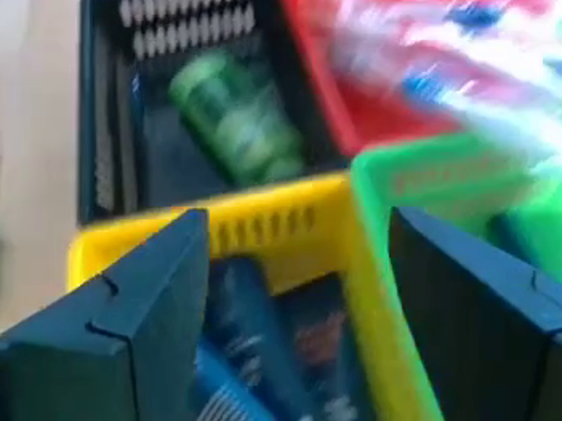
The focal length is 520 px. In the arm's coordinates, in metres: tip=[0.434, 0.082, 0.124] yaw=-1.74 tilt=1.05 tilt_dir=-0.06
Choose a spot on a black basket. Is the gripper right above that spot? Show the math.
Black basket: pixel (108, 88)
Going straight down, the gripper lands at: (341, 367)
Error right in the image ≈ -0.109 m
Error up in the image ≈ 0.138 m
Image right, in the arm's axes = (cos(yaw), sin(yaw)) = (cos(-1.74), sin(-1.74)) = (-0.168, -0.986)
Image up, in the arm's axes = (-sin(yaw), cos(yaw)) = (0.986, -0.168)
Move = error right × image right + error up × image up = -0.109 × (-0.168, -0.986) + 0.138 × (0.986, -0.168) = (0.154, 0.084) m
Target = tip + move = (0.434, 0.082) + (0.154, 0.084) = (0.588, 0.166) m
Distance to move = √(0.154² + 0.084²) = 0.175 m
Lined up (within 0.02 m)? 0.175 ≥ 0.02, so no
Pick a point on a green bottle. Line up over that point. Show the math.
Green bottle: pixel (236, 114)
Going straight down, the gripper lands at: (341, 367)
Error right in the image ≈ -0.041 m
Error up in the image ≈ 0.121 m
Image right, in the arm's axes = (cos(yaw), sin(yaw)) = (cos(-1.74), sin(-1.74)) = (-0.168, -0.986)
Image up, in the arm's axes = (-sin(yaw), cos(yaw)) = (0.986, -0.168)
Move = error right × image right + error up × image up = -0.041 × (-0.168, -0.986) + 0.121 × (0.986, -0.168) = (0.126, 0.020) m
Target = tip + move = (0.434, 0.082) + (0.126, 0.020) = (0.560, 0.102) m
Distance to move = √(0.126² + 0.020²) = 0.128 m
Already lined up (within 0.02 m)? 0.128 ≥ 0.02, so no
